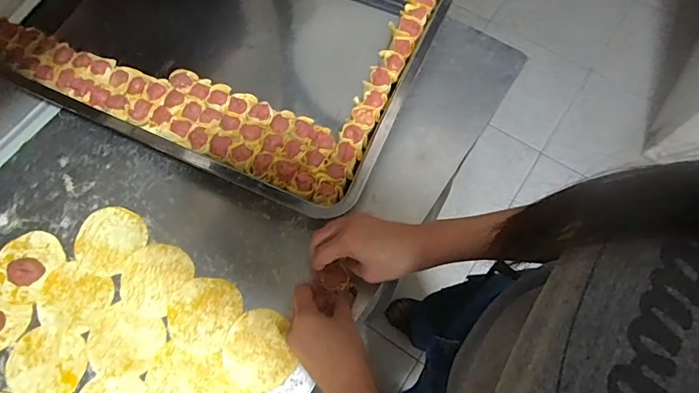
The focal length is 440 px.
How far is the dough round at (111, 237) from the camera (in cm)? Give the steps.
Opposite edges: (134, 212), (83, 267)
Real size ≈ 9.2 cm
Apparent size = √((134 − 83)² + (267 − 212)²) = 75 px
Distance = focal length × real size / apparent size = 440 × 9.2 / 75 = 54.0 cm
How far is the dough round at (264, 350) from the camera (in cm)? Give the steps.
Opposite edges: (260, 308), (260, 391)
Real size ≈ 9.1 cm
Apparent size = 391 − 308 = 83 px
Distance = focal length × real size / apparent size = 440 × 9.1 / 83 = 48.2 cm
